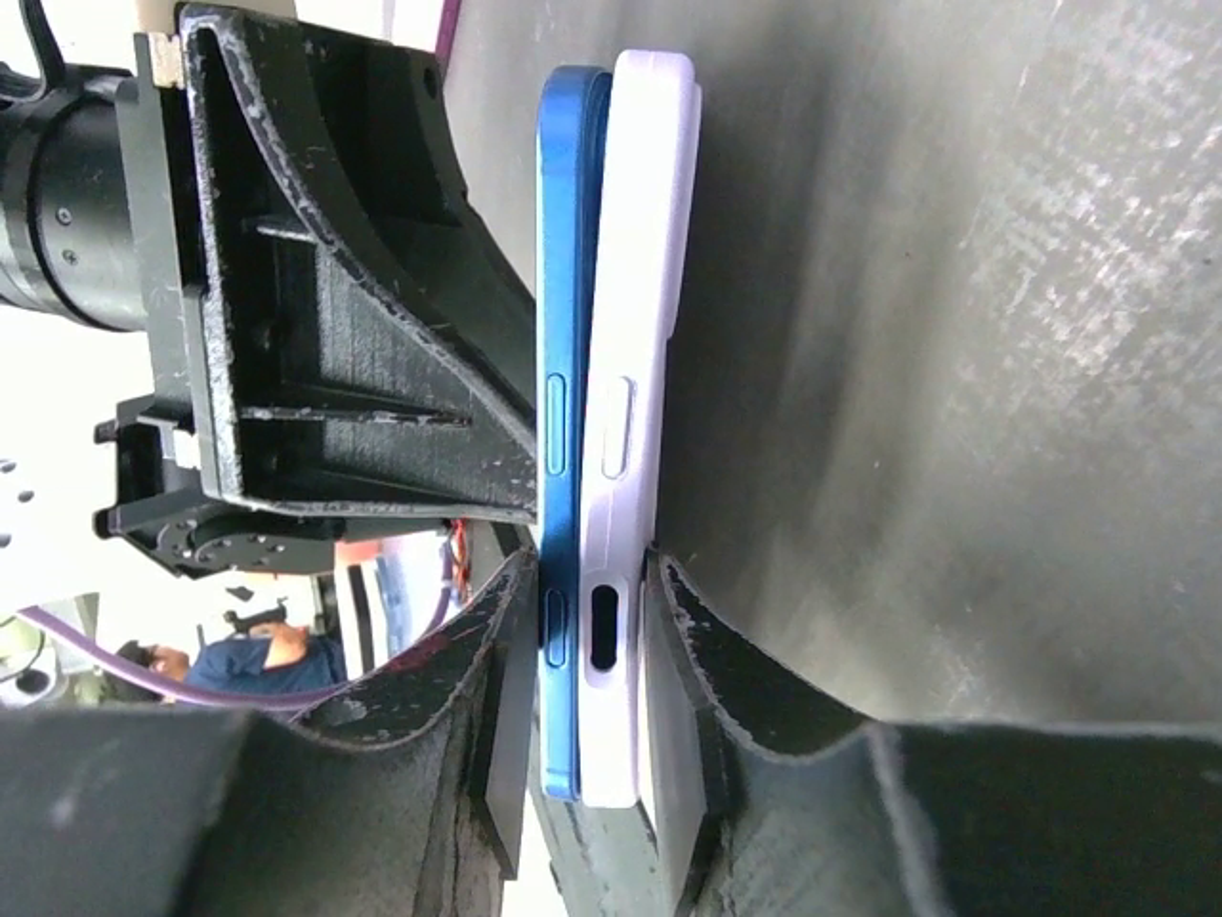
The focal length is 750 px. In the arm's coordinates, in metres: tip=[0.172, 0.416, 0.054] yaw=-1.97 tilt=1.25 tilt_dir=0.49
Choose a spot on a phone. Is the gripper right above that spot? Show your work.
Phone: pixel (655, 94)
Where the gripper would land: (757, 541)
Gap right in the image ≈ 0.023 m, after correcting for the viewing angle (in raw pixels, the point is left of the landing spot)
Gap up in the image ≈ 0.082 m
Image right, in the arm's axes = (cos(yaw), sin(yaw)) = (cos(-1.97), sin(-1.97)) = (-0.389, -0.921)
Image up, in the arm's axes = (-sin(yaw), cos(yaw)) = (0.921, -0.389)
Move = gap right × image right + gap up × image up = 0.023 × (-0.389, -0.921) + 0.082 × (0.921, -0.389) = (0.067, -0.053) m
Goal = tip + move = (0.172, 0.416) + (0.067, -0.053) = (0.239, 0.363) m
Length of the move = √(0.067² + (-0.053)²) = 0.085 m
Lined up (within 0.02 m)? 0.085 ≥ 0.02, so no
